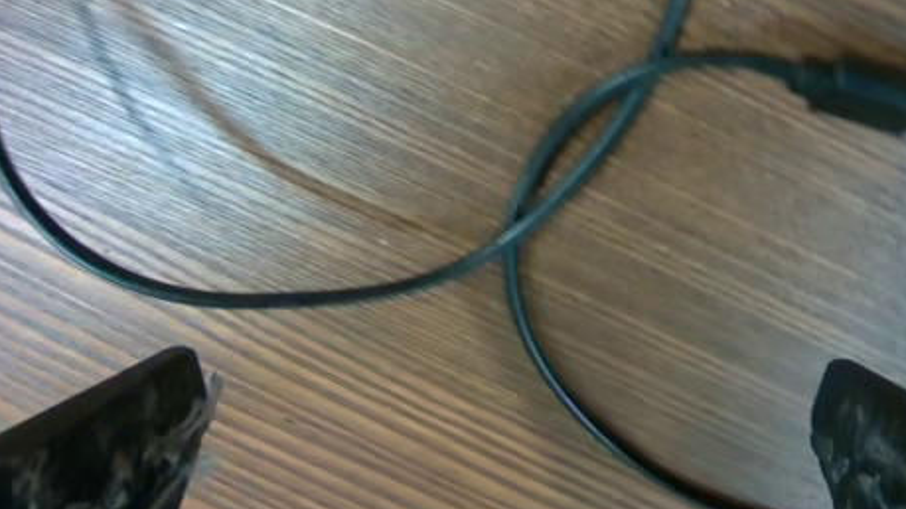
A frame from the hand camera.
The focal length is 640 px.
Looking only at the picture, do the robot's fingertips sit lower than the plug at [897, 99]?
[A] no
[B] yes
[B]
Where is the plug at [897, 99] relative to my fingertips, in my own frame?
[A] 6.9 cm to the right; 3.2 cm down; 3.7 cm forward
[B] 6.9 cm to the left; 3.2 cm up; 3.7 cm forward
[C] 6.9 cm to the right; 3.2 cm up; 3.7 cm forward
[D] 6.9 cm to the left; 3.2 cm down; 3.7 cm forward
[C]
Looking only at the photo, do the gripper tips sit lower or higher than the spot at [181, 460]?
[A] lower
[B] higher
[B]
